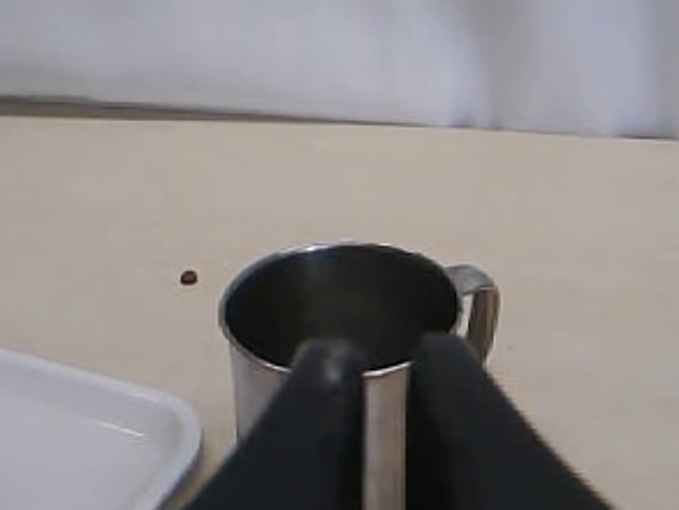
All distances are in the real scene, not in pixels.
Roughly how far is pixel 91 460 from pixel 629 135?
1.384ft

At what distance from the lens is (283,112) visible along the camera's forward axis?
0.759m

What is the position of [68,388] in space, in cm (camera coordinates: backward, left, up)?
(-49.0, 11.4, -5.6)

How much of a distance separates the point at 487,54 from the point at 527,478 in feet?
2.127

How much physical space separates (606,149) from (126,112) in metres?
0.325

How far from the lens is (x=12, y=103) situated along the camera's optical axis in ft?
2.631

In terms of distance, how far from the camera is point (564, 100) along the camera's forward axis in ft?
2.379

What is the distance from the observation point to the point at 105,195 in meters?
0.672

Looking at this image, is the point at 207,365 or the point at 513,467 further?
the point at 207,365

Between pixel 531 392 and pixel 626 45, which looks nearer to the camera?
pixel 531 392

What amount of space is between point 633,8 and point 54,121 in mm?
386

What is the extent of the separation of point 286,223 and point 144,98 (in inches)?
7.33

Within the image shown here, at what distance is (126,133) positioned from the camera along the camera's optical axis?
2.474ft

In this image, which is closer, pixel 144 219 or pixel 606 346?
pixel 606 346

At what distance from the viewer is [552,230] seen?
628 mm

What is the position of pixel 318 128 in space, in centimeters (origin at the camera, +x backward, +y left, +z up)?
(-75.8, 1.4, 8.4)

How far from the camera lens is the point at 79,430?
0.477 meters

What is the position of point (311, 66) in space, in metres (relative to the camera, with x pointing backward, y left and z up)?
(-0.737, 0.018, 0.123)

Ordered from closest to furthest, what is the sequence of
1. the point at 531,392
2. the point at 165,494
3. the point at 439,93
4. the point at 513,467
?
the point at 513,467
the point at 165,494
the point at 531,392
the point at 439,93

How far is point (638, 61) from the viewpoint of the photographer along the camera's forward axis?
2.301 ft

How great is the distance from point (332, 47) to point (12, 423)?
13.53 inches

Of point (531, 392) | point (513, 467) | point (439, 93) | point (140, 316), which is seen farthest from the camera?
point (439, 93)

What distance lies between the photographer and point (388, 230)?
63.0 centimetres
